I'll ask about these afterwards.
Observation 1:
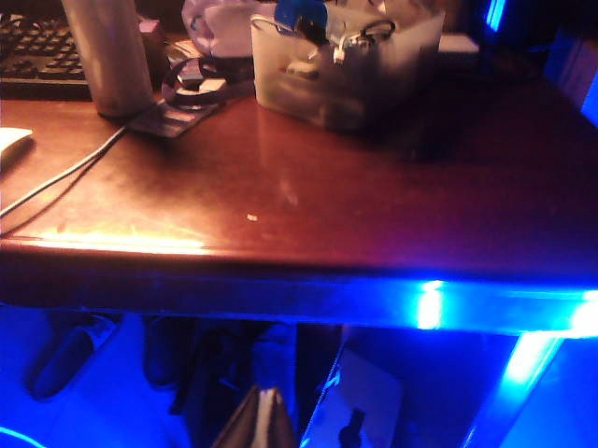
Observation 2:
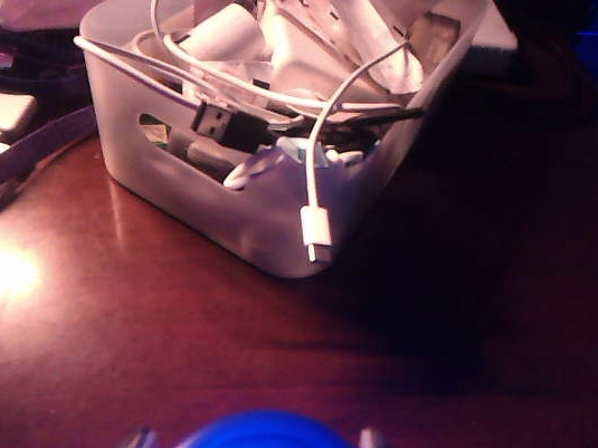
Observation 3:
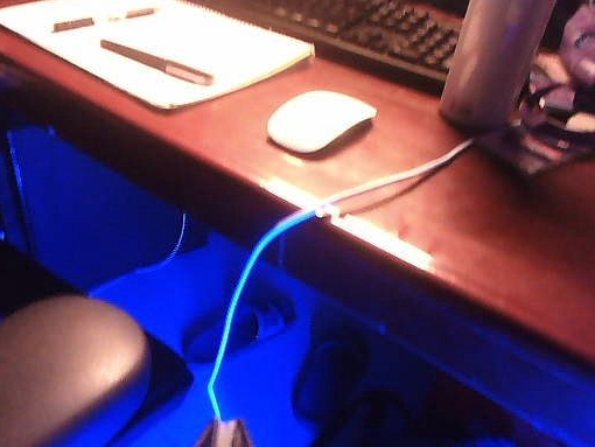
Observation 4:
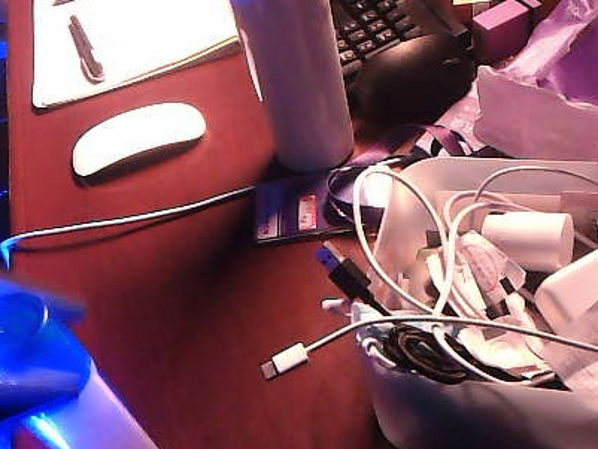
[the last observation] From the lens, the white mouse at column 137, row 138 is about 59.7 cm away.
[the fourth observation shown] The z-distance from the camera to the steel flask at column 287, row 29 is 44.9 cm.
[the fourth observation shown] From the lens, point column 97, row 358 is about 45.7 cm away.
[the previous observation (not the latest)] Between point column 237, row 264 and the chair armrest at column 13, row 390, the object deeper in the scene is point column 237, row 264.
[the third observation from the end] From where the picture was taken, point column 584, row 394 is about 25.7 cm away.
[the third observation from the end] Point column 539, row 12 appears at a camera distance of 50.4 cm.
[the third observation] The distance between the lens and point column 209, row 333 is 119.7 cm.
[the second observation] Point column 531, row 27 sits 47.9 cm from the camera.
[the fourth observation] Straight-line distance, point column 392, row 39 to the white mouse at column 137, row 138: 23.5 cm.
